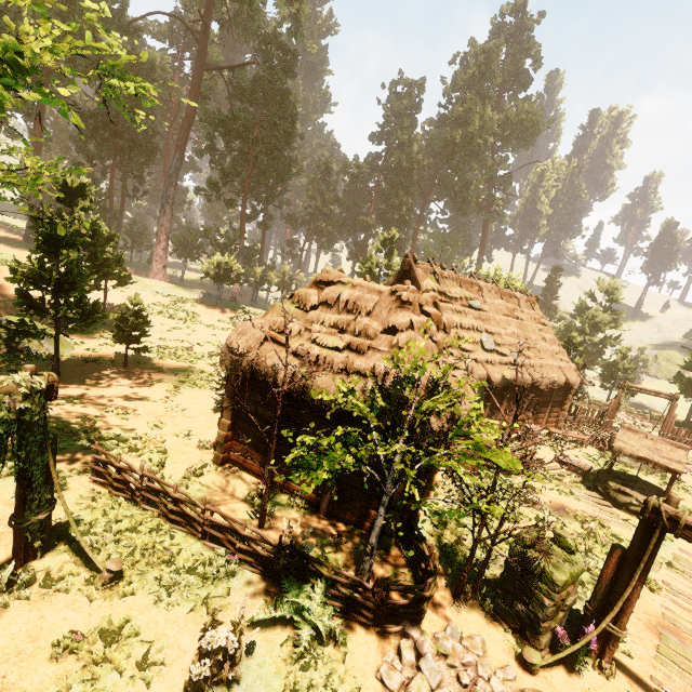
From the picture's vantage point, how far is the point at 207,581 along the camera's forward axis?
675 cm

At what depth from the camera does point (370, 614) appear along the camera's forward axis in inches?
250

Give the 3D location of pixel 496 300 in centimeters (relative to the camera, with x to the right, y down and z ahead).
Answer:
(883, -269, 2027)

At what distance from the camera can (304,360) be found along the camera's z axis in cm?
902

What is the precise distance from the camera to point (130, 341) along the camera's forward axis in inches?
671

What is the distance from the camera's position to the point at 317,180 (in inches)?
2104

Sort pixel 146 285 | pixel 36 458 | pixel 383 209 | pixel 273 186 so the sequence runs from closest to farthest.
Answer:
pixel 36 458, pixel 146 285, pixel 273 186, pixel 383 209

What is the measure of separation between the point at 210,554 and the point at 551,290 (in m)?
64.8

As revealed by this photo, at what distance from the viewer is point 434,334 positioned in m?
9.51

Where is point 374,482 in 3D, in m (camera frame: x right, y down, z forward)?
(0.74, 3.54, 8.95)

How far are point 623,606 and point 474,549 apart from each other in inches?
109

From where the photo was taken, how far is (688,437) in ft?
79.8

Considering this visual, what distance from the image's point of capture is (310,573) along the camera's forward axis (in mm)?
6855

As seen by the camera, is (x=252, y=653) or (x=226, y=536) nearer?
(x=252, y=653)

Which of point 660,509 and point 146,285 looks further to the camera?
point 146,285

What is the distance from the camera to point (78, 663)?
16.8 ft

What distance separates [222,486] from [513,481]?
1066cm

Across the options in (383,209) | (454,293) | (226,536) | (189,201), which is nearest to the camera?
(226,536)

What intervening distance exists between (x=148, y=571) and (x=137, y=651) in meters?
1.53

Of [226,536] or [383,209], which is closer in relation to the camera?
[226,536]

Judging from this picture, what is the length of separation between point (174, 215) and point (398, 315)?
70209mm

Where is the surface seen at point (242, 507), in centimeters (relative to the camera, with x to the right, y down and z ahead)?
(-274, 429, 919)

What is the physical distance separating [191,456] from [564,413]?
70.1 feet
